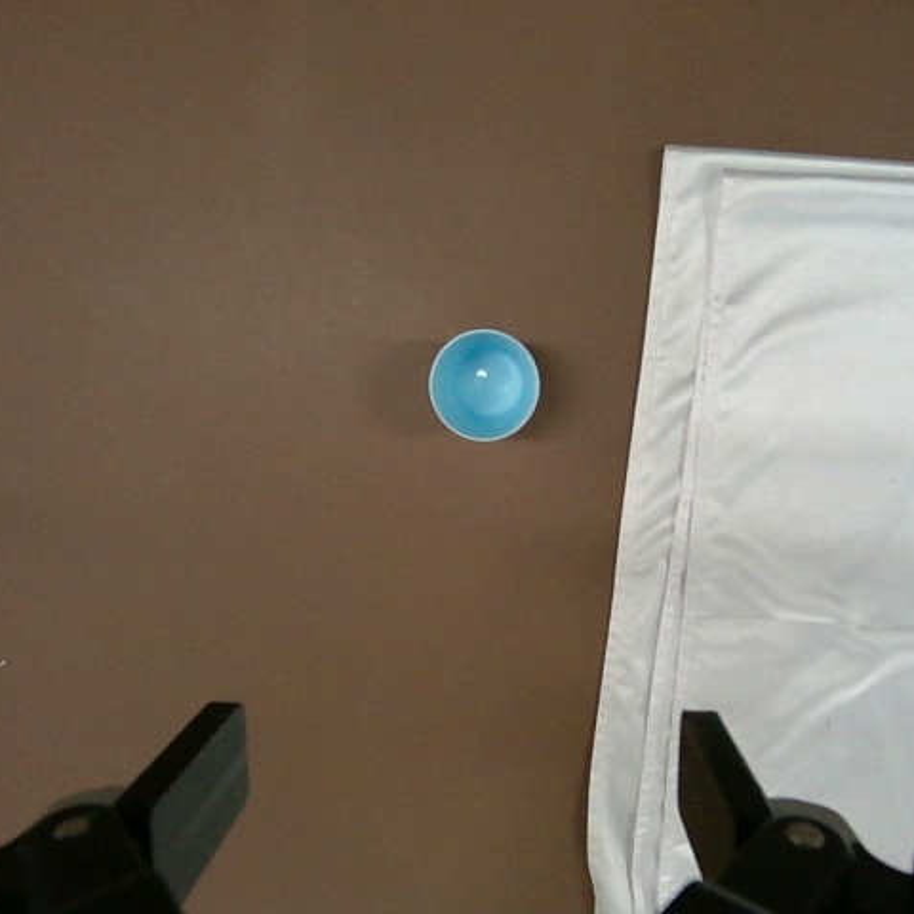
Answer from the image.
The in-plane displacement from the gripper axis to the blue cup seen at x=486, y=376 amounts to 0.010 metres to the left and 0.095 metres up.
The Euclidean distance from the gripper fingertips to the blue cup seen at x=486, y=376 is 0.444 metres.
